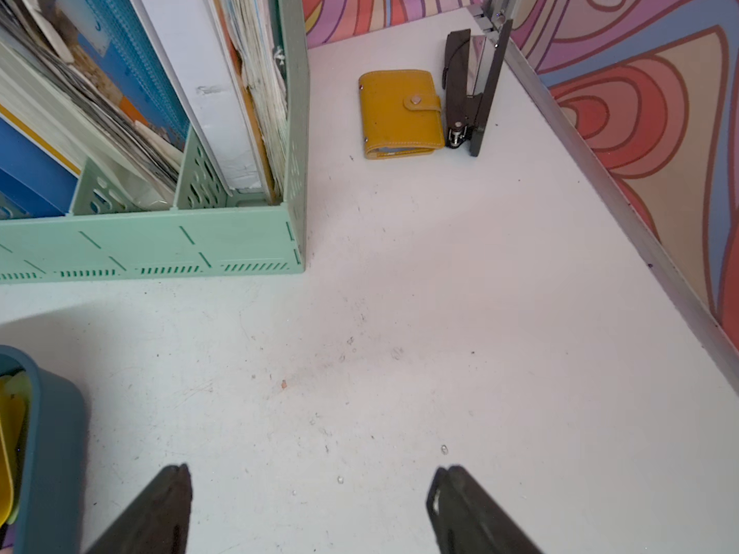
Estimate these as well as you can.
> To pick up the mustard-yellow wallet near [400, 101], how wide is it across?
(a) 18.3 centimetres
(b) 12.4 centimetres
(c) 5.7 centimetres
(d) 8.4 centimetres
(d)
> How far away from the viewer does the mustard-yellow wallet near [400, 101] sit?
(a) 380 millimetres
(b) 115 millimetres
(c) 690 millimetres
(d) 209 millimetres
(a)
